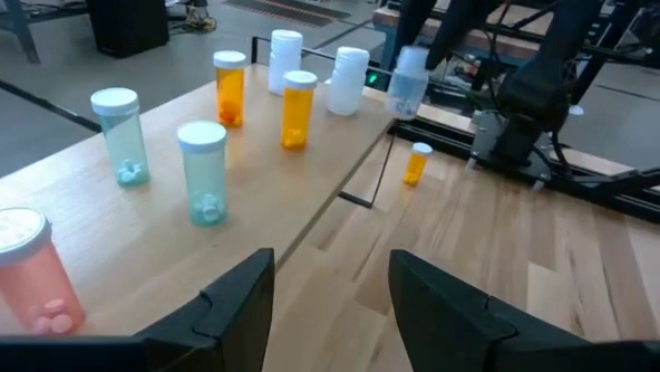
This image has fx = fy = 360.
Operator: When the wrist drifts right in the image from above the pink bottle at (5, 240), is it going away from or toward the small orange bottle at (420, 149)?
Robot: toward
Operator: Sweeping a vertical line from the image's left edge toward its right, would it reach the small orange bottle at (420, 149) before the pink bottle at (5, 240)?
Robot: no
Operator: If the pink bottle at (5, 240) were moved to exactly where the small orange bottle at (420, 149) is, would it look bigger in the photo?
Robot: no
